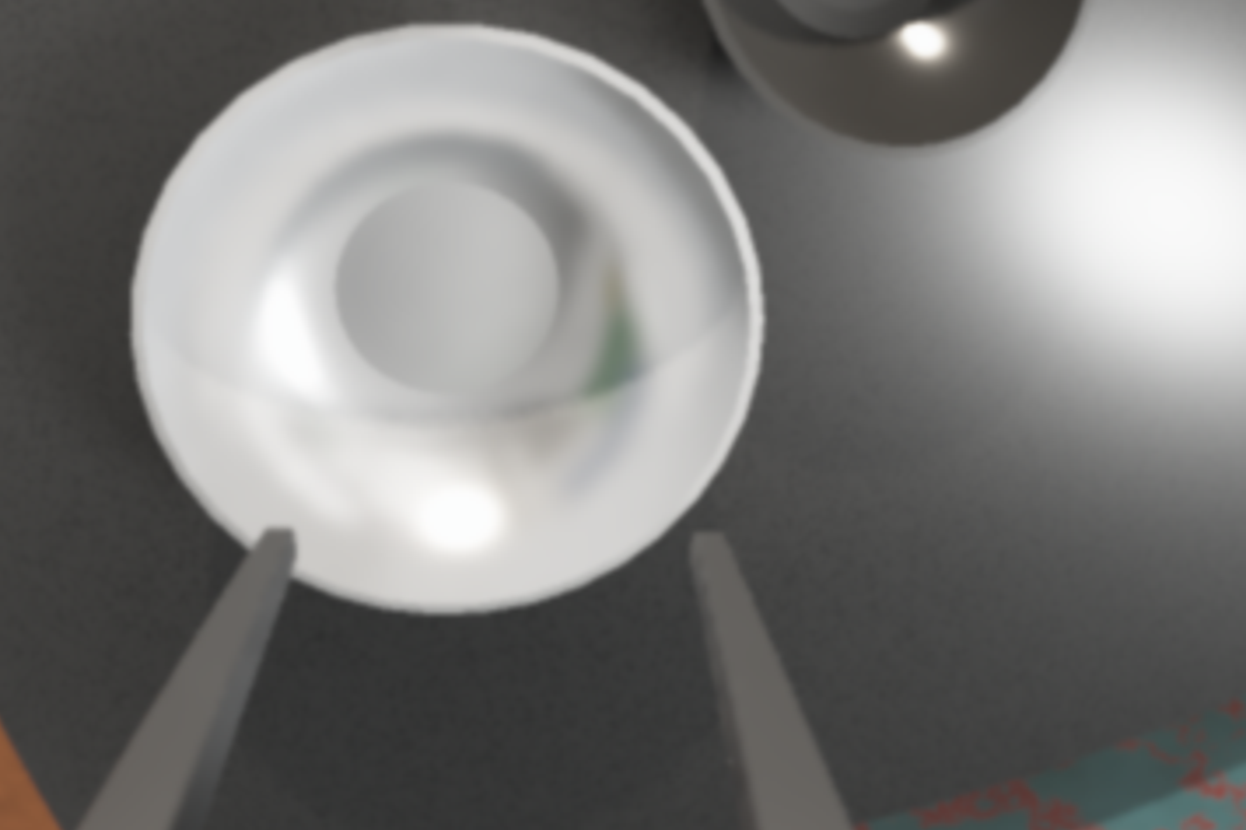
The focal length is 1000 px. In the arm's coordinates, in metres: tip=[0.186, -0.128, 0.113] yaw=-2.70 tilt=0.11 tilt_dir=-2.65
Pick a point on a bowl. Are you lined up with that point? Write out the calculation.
Bowl: pixel (446, 316)
Where the gripper would land: (467, 266)
Offset right in the picture ≈ -0.007 m
Offset up in the picture ≈ -0.015 m
Picture right, in the arm's axes = (cos(yaw), sin(yaw)) = (cos(-2.70), sin(-2.70)) = (-0.904, -0.427)
Picture up, in the arm's axes = (-sin(yaw), cos(yaw)) = (0.427, -0.904)
Move = offset right × picture right + offset up × picture up = -0.007 × (-0.904, -0.427) + (-0.015) × (0.427, -0.904) = (0.000, 0.017) m
New position = tip + move = (0.186, -0.128) + (0.000, 0.017) = (0.186, -0.111) m
Distance to move = √(0.000² + 0.017²) = 0.017 m
Lined up (within 0.02 m)? 0.017 < 0.02, so yes
